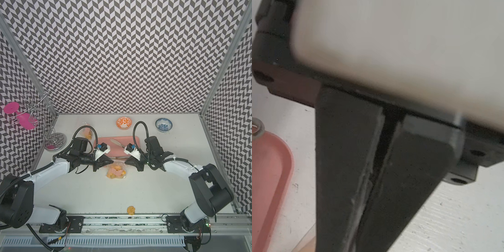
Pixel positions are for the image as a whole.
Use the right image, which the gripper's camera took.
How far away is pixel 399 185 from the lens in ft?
0.283

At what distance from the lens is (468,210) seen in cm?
29.6

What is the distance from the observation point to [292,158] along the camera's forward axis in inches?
10.08

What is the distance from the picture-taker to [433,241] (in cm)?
26.4

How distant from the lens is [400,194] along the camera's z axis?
87 millimetres

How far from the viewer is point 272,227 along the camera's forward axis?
218mm

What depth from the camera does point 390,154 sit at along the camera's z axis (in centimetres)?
8.4

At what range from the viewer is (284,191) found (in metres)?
0.236
